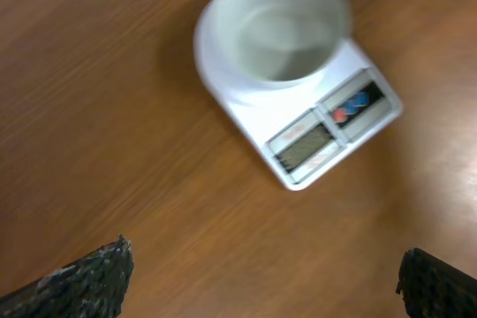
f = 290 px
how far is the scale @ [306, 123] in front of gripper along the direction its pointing Something like 22.1 centimeters.
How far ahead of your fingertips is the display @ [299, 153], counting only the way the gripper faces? Approx. 20.6 centimeters.
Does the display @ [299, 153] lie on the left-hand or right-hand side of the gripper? Right, as far as I can tell.
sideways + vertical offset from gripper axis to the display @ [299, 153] It's 3.0 centimeters to the right and 5.6 centimeters down.
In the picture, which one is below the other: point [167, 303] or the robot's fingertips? In the picture, point [167, 303] is below the robot's fingertips.
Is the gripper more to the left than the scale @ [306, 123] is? Yep.
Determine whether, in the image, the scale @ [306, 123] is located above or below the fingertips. In the image, the scale @ [306, 123] is above the fingertips.
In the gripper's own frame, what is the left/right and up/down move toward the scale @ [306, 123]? The in-plane displacement from the gripper axis to the scale @ [306, 123] amounts to 3.9 centimeters to the right and 2.8 centimeters down.
